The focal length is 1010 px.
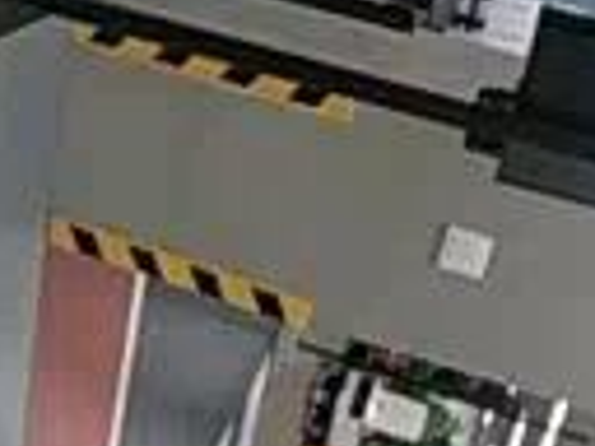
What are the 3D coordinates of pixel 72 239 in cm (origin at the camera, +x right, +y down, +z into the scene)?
(-63.0, 3.8, 287.6)

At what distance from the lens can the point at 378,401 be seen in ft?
31.799

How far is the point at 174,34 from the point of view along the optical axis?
1773 millimetres

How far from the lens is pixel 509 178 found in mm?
1855

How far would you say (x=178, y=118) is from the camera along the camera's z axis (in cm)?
266.2

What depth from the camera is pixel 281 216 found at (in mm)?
2692

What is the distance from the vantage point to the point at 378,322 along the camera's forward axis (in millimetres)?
2734

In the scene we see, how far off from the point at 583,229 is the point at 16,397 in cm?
175.2

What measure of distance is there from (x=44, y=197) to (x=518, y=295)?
1307 mm

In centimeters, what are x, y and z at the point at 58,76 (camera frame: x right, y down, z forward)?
(-62.7, -39.0, 264.3)

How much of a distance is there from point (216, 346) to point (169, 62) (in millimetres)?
3191

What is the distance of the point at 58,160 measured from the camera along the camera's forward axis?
2794mm

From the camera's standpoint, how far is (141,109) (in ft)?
8.777

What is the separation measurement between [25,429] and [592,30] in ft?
7.696

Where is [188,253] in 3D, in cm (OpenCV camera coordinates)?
(-29.6, 7.6, 280.0)

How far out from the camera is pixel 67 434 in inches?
145.62
